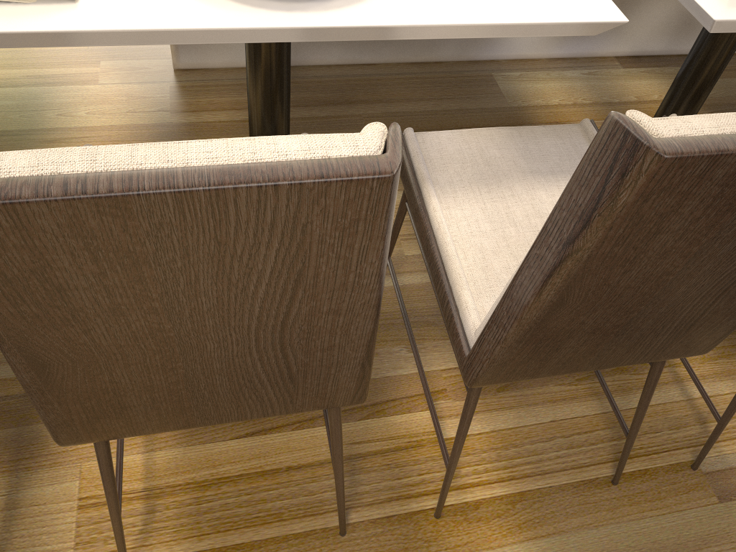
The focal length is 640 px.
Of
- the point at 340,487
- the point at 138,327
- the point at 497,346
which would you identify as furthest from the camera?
the point at 340,487

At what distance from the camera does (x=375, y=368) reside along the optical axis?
140 centimetres

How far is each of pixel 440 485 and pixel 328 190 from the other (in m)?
0.93

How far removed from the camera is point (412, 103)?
2045 millimetres

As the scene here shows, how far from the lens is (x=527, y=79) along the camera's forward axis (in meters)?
2.20

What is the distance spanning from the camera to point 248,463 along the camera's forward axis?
4.07ft

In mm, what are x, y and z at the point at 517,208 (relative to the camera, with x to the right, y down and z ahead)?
(256, -70, 1094)

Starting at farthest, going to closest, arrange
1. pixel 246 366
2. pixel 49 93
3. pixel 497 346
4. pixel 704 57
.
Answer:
pixel 49 93 > pixel 704 57 > pixel 497 346 > pixel 246 366

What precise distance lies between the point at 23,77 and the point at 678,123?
1.94 meters

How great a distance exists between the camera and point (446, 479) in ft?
3.73

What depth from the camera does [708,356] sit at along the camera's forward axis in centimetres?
152

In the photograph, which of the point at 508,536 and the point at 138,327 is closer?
the point at 138,327

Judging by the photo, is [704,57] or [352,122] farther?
[352,122]

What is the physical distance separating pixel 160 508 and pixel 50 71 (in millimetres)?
1423

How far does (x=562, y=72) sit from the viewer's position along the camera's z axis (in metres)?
2.25

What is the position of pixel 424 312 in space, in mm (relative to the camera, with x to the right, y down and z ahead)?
(134, 150, 1517)

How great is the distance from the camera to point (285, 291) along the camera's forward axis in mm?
599

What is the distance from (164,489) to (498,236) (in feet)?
2.53

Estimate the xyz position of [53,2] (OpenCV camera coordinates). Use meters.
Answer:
(-0.42, -0.33, 0.84)

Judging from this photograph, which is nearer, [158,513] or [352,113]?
[158,513]

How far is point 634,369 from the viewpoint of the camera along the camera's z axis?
1472mm

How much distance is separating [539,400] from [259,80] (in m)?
0.94

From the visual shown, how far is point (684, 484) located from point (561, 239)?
92 cm
